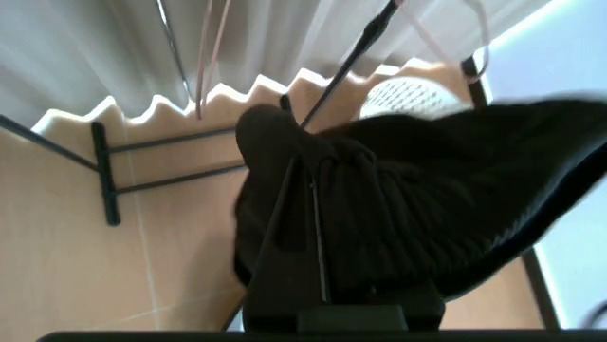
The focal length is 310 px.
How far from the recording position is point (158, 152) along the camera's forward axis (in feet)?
4.029

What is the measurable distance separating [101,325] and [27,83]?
0.818 meters

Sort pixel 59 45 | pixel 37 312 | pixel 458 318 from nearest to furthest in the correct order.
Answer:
pixel 59 45
pixel 37 312
pixel 458 318

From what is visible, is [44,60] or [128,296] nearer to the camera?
[44,60]

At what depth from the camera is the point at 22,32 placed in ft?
2.383

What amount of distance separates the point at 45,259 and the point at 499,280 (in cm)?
188.0

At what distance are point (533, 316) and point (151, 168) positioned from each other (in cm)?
183.8

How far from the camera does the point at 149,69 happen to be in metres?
1.024

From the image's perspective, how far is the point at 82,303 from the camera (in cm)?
106.7

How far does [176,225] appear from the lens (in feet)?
3.909

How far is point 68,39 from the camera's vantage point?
772mm

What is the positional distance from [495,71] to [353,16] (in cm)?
89.8

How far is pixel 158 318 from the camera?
111.2 cm

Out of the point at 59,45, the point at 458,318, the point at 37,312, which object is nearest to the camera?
the point at 59,45

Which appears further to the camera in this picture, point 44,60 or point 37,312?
point 37,312

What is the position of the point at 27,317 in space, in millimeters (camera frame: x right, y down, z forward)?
(-914, 490, 1022)

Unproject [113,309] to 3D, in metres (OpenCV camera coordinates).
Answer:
(-0.668, 0.490, 1.084)

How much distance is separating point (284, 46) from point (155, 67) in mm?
430

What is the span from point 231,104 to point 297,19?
522mm

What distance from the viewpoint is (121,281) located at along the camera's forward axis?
1110 mm

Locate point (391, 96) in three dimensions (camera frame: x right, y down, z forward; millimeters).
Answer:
(371, -309, 1309)

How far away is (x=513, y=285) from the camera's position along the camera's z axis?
4.857 ft

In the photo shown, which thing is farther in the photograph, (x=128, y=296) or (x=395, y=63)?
(x=395, y=63)
